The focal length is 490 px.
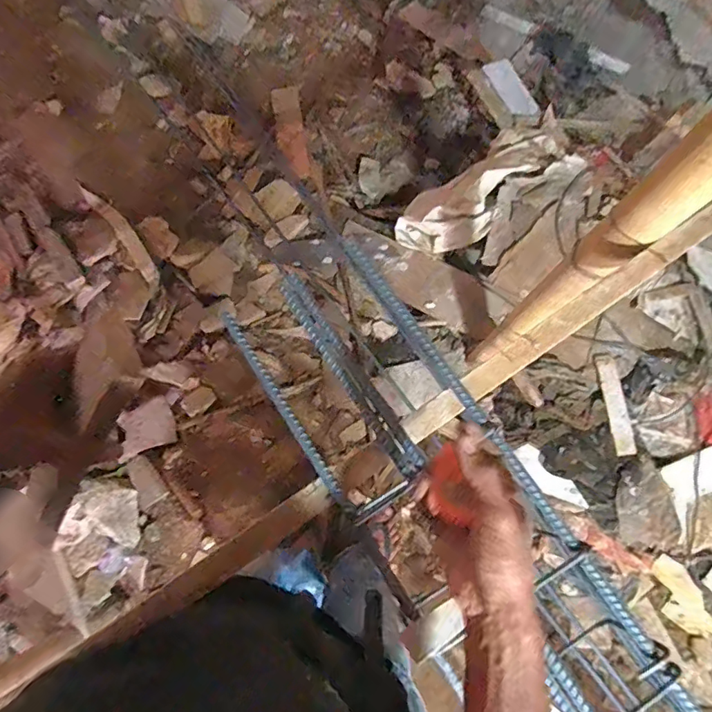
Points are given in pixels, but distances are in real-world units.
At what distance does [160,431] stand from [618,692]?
1.335 metres

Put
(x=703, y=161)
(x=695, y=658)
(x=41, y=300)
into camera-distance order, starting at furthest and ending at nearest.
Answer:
(x=41, y=300) > (x=695, y=658) > (x=703, y=161)

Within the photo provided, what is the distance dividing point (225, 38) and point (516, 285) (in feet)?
4.558

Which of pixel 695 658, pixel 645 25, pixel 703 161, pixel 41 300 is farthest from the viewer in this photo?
pixel 645 25

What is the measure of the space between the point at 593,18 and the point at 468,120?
0.609 metres

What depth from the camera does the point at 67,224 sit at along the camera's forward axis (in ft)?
5.055

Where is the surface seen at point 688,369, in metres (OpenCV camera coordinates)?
(0.880, 0.036, 1.296)

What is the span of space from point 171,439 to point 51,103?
1253 millimetres

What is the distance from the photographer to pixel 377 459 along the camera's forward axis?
22.16 inches

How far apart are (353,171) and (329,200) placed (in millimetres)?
137

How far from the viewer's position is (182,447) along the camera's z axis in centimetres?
140.7

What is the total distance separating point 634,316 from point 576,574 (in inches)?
27.36

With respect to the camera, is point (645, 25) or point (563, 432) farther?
point (645, 25)

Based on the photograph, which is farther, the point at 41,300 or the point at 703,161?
the point at 41,300

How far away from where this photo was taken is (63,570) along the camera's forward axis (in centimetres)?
126.2

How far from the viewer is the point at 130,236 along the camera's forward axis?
158.2cm

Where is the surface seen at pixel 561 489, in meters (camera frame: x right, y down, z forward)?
(0.533, 0.345, 1.269)

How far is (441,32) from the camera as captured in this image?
182.3 cm

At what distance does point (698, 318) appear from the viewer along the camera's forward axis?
1.341m

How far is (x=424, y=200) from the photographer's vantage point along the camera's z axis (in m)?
1.555

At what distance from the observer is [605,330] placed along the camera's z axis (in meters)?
1.320

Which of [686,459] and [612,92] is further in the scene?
[612,92]

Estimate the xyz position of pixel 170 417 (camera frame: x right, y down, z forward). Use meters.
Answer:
(-0.547, 0.182, 1.442)
